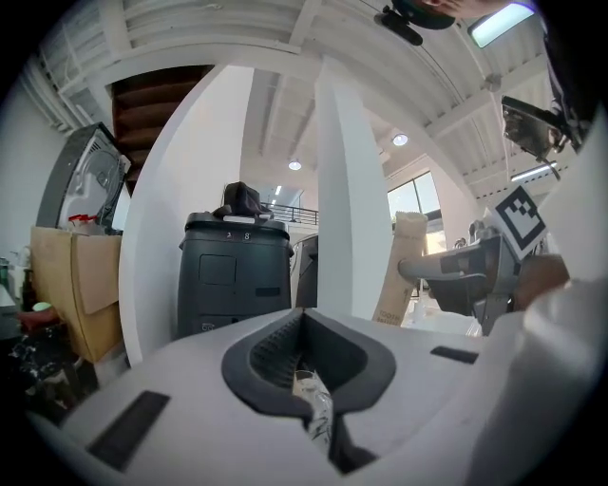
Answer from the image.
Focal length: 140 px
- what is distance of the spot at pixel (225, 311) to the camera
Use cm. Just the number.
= 52.4
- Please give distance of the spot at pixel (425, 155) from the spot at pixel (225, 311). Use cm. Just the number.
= 700.6
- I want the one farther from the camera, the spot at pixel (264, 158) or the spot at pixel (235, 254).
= spot at pixel (264, 158)
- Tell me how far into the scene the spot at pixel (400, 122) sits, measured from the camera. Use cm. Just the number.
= 114.0
